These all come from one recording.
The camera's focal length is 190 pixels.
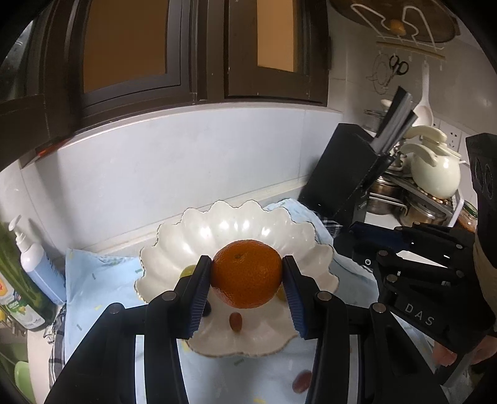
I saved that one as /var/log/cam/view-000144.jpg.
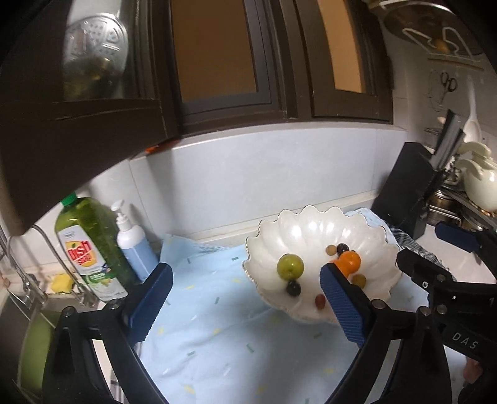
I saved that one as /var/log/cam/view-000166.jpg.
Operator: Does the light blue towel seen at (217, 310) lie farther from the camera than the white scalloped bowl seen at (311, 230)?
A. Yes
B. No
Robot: B
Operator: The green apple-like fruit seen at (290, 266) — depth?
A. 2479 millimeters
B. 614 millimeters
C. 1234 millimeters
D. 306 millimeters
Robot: D
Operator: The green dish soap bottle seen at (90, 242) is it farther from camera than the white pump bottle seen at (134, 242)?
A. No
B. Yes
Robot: A
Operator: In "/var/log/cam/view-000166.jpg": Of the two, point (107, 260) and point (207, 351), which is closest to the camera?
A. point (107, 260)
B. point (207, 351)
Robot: B
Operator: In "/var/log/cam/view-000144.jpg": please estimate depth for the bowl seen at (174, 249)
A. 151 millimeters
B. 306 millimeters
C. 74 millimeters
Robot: B
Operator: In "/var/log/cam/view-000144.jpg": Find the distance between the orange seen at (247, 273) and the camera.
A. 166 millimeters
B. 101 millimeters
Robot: B
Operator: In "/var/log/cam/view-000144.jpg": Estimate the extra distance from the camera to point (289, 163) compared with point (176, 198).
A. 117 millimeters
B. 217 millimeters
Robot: A
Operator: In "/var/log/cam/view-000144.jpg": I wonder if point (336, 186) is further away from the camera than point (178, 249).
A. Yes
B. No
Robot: A
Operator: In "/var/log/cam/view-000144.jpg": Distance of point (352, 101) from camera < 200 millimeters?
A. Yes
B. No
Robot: B
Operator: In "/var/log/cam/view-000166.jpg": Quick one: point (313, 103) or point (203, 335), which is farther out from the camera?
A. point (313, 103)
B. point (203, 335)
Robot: A
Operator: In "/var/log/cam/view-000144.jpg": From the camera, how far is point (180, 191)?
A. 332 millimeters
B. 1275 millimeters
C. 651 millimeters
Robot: A
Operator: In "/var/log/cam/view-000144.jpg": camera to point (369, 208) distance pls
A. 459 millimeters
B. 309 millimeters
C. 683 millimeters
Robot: A
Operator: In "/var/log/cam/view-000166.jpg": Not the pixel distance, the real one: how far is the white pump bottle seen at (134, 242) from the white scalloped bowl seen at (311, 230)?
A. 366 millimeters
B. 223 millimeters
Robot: A
